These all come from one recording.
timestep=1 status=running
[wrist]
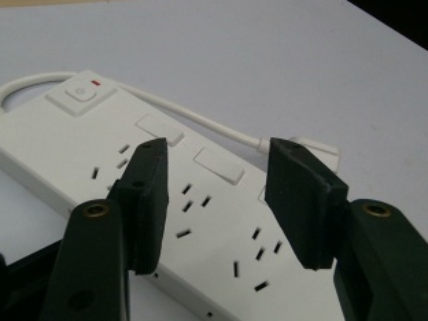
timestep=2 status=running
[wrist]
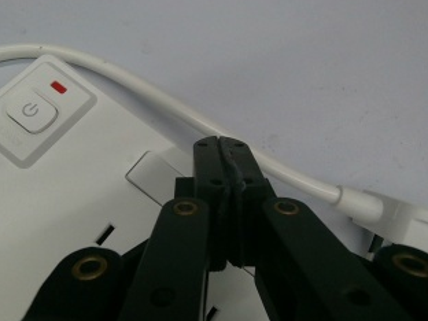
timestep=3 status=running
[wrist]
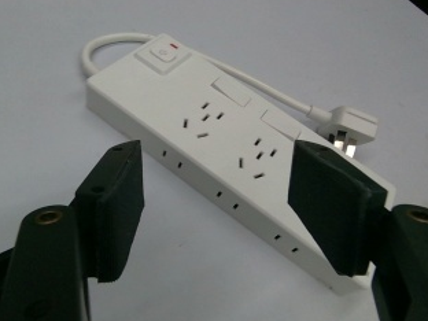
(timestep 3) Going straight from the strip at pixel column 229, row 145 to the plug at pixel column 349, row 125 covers 0.099 metres.
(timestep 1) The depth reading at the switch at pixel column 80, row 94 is 0.187 metres.
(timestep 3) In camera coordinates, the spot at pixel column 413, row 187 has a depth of 0.254 metres.
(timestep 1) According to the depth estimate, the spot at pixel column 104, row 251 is 0.060 metres from the camera.
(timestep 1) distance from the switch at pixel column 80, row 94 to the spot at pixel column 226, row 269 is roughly 0.140 metres
